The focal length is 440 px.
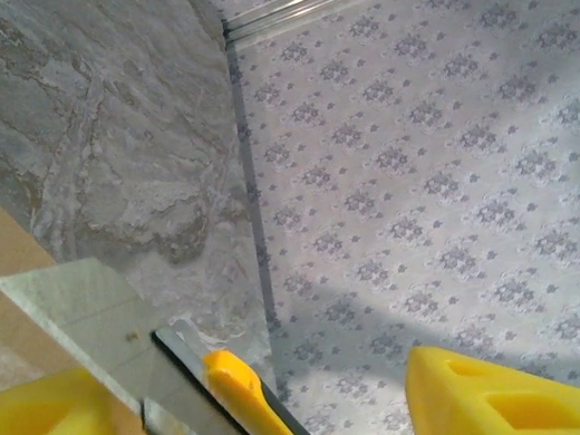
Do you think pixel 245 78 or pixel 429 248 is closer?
pixel 429 248

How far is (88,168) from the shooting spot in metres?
0.407

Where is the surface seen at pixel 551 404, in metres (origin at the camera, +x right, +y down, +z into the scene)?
(0.041, 0.029, 0.070)

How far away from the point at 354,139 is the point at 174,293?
404mm

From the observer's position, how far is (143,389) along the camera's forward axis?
0.060 m

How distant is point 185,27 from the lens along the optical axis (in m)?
0.628

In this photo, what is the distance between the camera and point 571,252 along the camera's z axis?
614 millimetres

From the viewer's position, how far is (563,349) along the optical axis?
2.009 feet

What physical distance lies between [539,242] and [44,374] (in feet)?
2.133

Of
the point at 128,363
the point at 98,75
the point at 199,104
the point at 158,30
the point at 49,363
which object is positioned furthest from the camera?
the point at 199,104

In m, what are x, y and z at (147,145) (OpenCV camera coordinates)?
(-0.164, -0.083, 0.495)

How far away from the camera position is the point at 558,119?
24.72 inches

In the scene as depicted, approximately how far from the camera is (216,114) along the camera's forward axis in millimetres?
666

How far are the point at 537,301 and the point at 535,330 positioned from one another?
0.132 feet

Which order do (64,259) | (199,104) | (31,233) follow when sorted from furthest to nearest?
(199,104), (64,259), (31,233)

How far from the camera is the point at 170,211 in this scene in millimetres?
514

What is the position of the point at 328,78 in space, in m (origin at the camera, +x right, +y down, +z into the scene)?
(0.066, -0.241, 0.758)

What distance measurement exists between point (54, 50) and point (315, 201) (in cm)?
46.7

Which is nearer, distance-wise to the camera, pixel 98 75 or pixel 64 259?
pixel 64 259

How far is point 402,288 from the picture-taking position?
69.5 centimetres

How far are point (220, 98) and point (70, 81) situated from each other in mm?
306

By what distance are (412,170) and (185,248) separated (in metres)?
0.380

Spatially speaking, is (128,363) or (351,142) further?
(351,142)
